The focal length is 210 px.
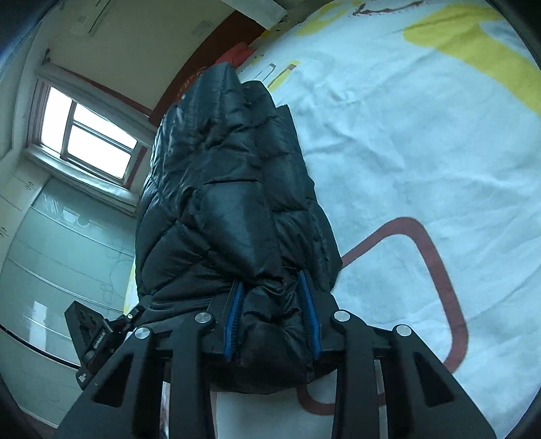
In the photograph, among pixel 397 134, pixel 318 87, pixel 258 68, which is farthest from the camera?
pixel 258 68

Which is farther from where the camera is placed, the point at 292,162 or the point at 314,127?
the point at 314,127

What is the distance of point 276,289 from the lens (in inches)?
4.00

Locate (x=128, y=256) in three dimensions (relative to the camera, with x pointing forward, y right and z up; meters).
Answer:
(1.984, -1.698, -0.321)

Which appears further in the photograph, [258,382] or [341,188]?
[341,188]

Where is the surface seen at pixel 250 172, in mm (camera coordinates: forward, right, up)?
(123, -14, 34)

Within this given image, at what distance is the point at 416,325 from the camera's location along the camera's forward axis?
0.250 feet

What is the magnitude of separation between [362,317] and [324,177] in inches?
4.10

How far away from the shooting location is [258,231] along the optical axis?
108 mm

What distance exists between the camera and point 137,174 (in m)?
1.94

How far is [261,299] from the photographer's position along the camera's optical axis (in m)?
0.10

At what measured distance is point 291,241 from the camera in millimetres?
115

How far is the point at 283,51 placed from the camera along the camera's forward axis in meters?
0.41

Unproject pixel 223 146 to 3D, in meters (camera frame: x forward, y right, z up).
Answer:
(0.132, -0.035, 0.057)

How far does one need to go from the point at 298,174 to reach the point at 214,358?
0.12 meters

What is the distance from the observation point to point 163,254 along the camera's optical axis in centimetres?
12.0

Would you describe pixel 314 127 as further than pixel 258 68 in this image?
No

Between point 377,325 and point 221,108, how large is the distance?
180 mm

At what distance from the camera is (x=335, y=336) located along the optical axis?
0.223 feet

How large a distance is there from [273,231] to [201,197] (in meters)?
0.05

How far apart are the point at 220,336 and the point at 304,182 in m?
0.11

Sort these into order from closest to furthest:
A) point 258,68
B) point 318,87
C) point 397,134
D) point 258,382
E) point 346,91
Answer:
point 258,382, point 397,134, point 346,91, point 318,87, point 258,68

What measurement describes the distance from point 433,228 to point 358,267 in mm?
49
